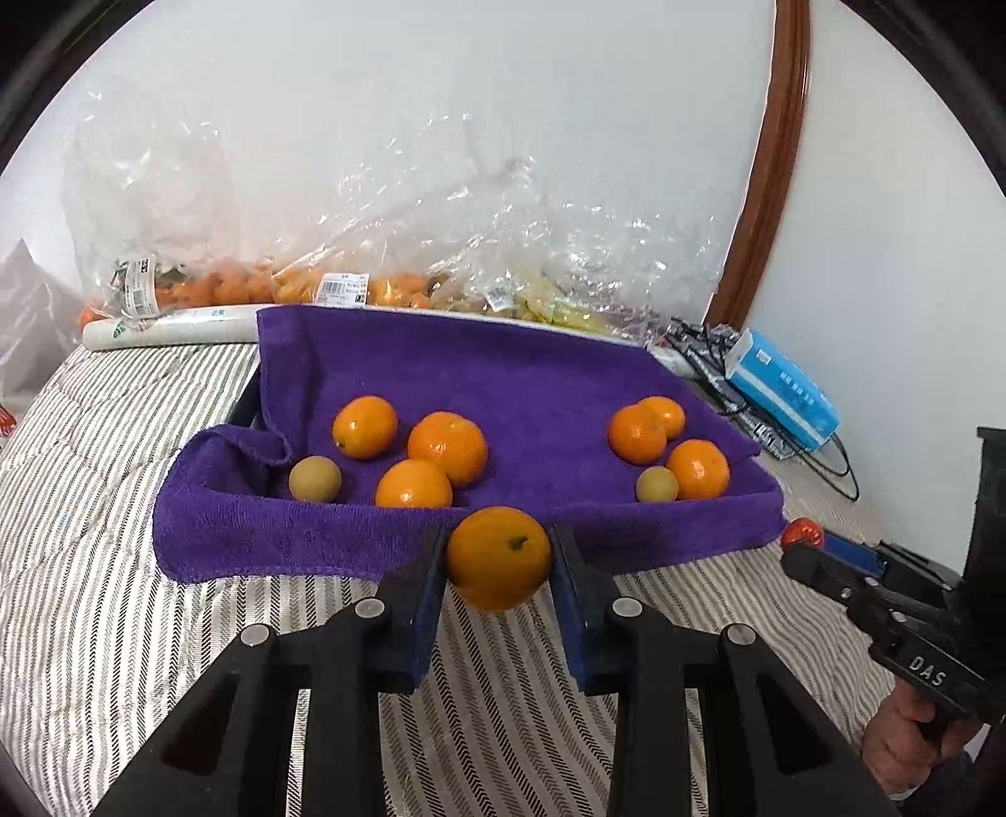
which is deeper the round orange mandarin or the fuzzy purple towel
That's the fuzzy purple towel.
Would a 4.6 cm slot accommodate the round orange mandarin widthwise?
yep
